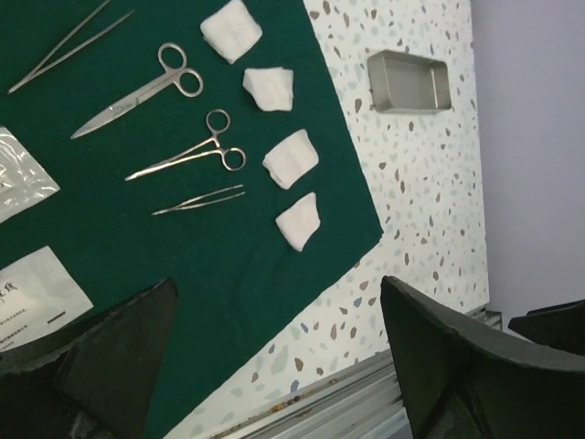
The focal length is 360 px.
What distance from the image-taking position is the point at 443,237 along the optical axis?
674 mm

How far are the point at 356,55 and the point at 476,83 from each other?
44.6 centimetres

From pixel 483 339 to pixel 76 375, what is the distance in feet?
0.303

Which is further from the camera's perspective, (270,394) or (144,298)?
(270,394)

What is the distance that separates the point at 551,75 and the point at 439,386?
2.814 ft

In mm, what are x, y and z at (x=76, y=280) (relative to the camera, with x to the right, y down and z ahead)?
(-178, 46, 282)

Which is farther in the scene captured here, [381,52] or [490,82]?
[490,82]

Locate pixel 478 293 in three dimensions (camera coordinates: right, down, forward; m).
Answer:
(0.388, 0.152, 0.763)

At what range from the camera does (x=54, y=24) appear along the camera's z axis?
0.919ft

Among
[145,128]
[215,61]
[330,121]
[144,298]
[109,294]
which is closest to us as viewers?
[144,298]

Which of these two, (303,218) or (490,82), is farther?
(490,82)

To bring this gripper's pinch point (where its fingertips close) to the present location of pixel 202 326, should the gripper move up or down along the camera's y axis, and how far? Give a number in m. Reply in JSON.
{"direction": "down", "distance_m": 0.077}

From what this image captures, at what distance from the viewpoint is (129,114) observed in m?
0.314

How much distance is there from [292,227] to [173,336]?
6.82 inches

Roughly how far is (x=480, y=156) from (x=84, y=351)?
89.3 centimetres

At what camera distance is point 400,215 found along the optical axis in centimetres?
58.6

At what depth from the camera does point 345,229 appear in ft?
1.609

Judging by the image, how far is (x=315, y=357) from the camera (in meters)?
0.451

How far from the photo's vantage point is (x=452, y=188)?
0.707 m

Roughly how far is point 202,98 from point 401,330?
1.050ft

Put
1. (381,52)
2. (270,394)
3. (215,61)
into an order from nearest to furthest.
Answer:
(215,61), (270,394), (381,52)

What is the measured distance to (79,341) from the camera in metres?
0.082

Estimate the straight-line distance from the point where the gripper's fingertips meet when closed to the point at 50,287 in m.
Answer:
0.220

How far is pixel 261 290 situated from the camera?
0.397 m

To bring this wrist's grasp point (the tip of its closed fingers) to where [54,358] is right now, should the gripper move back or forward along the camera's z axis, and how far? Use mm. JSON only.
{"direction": "back", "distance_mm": 77}

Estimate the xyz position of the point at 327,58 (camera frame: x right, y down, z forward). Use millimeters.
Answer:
(40, -225, 488)

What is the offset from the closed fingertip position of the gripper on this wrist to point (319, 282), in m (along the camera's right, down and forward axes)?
(0.035, 0.051, 0.306)
